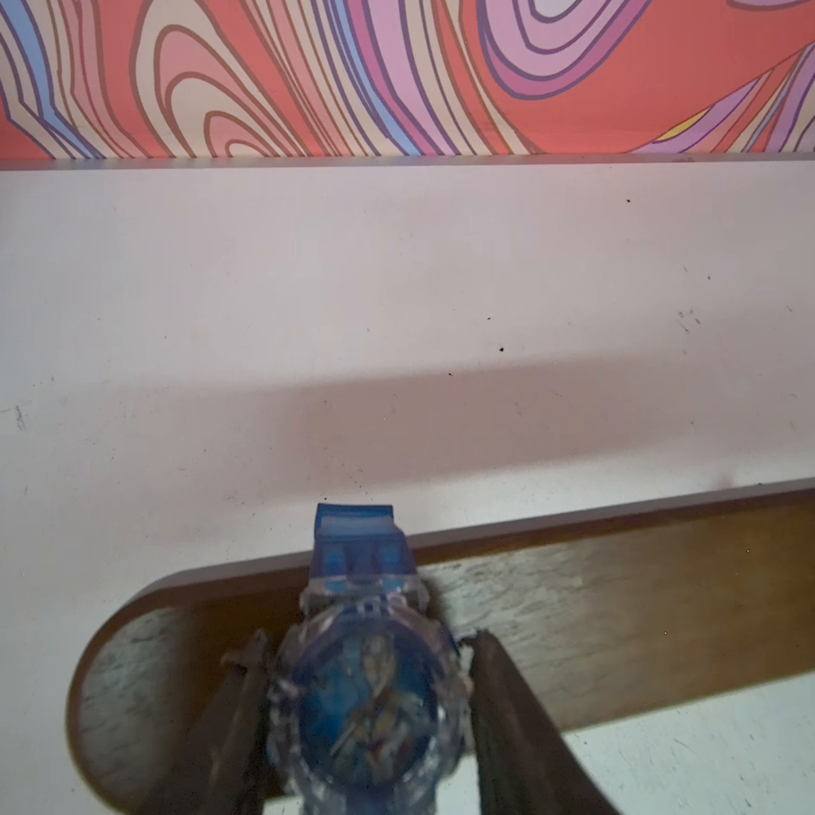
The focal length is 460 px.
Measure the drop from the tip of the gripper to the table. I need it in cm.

I'd estimate 16.2cm.

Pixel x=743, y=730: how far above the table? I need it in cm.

It's 0.0cm up.

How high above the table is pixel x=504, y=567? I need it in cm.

Its height is 16.1cm.

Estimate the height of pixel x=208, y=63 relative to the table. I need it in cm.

Its height is 5.6cm.

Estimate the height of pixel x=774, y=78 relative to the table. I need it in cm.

It's 5.8cm up.

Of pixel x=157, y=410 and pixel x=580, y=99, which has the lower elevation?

It's pixel x=157, y=410.

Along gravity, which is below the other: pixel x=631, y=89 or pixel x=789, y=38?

Pixel x=631, y=89 is lower.

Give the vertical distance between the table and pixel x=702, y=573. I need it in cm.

Its height is 15.9cm.

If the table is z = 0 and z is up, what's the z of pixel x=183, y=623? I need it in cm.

Its height is 15.9cm.

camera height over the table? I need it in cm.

It's 26.9cm up.

